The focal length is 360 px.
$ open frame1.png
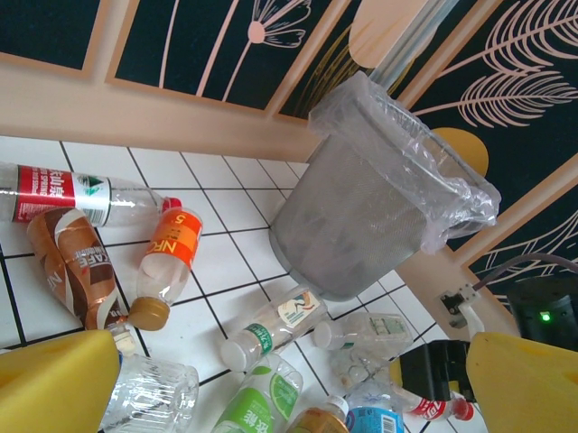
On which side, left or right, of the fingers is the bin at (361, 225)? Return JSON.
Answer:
{"value": "right"}
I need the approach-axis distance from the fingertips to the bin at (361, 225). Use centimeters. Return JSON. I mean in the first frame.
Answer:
{"value_cm": 38.9}
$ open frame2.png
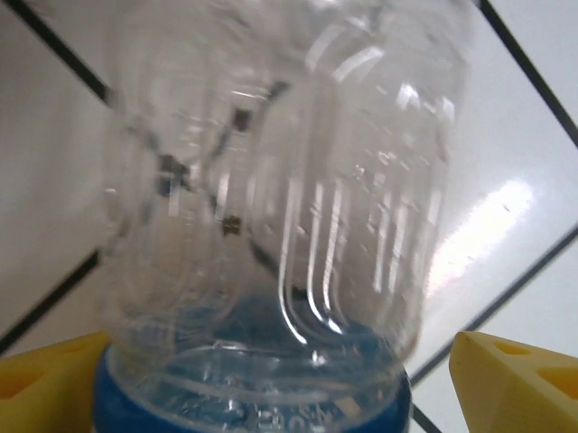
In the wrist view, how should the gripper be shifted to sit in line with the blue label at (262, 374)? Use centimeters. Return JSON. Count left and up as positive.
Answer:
{"left_cm": 0.8, "up_cm": -0.3}
